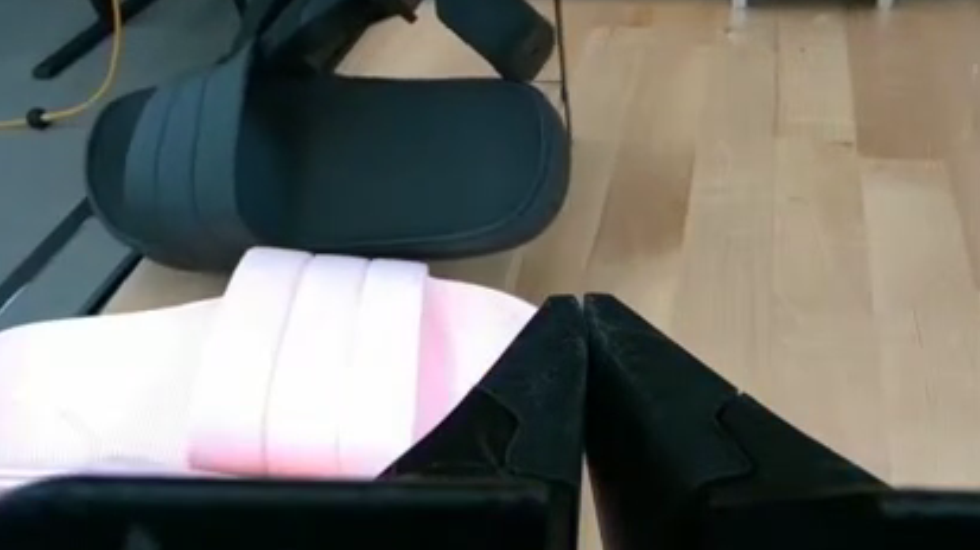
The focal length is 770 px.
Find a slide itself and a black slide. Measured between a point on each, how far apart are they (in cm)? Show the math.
Slide itself: at (281, 380), depth: about 25.1 cm
Black slide: at (387, 167), depth: about 33.9 cm
Difference in the image plane: about 7.6 cm
Depth difference = 33.9 - 25.1 = 8.8 cm
Total distance = sqrt(difference in the image plane^2 + depth difference^2) = sqrt(7.6^2 + 8.8^2) = 11.6 cm
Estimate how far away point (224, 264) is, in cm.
33.3
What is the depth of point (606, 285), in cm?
40.4
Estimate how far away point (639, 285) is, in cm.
40.1
